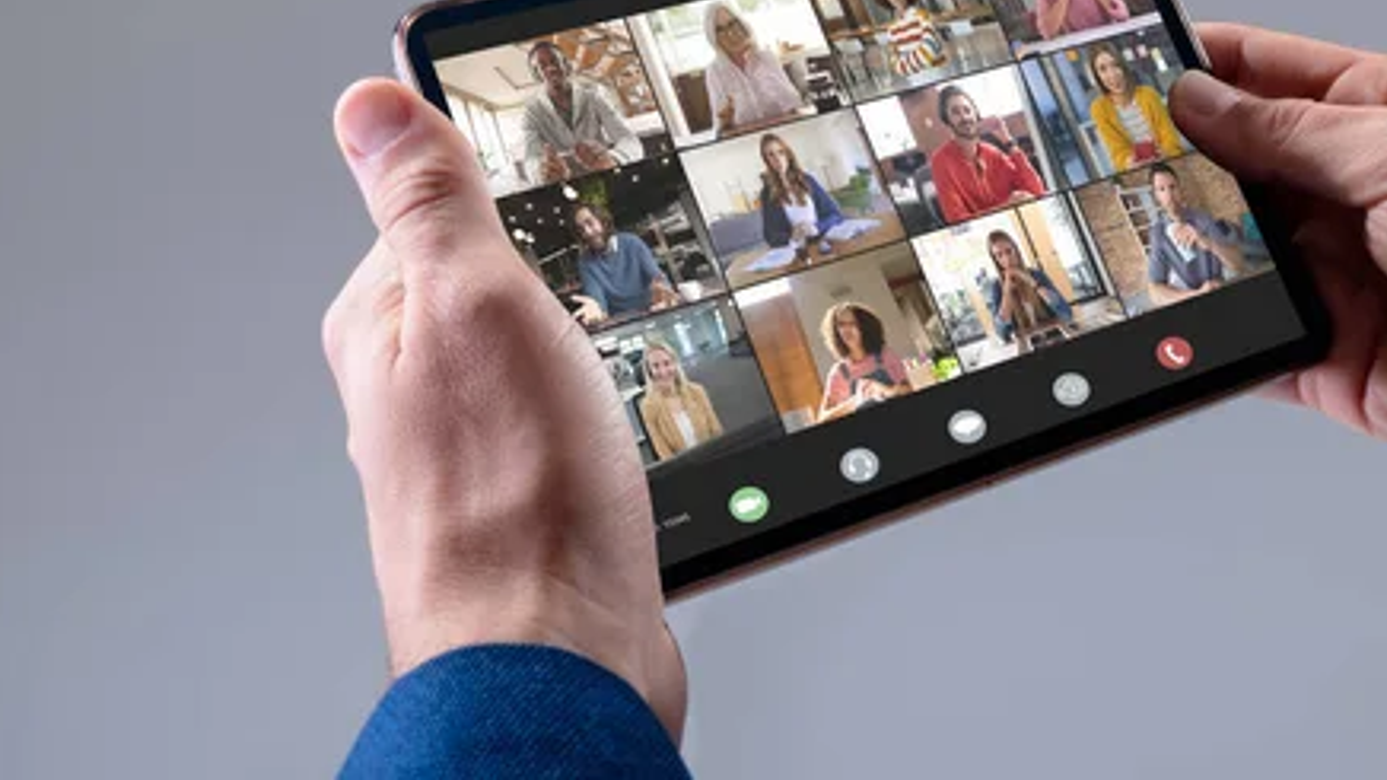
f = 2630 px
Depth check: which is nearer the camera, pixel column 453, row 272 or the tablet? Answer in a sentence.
Pixel column 453, row 272 is in front.
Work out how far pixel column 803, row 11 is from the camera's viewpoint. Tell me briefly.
Approximately 80.7 centimetres.
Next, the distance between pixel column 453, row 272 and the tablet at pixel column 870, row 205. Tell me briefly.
Close to 16.9 centimetres.
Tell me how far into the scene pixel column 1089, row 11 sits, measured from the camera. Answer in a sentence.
It's about 84.7 centimetres away.
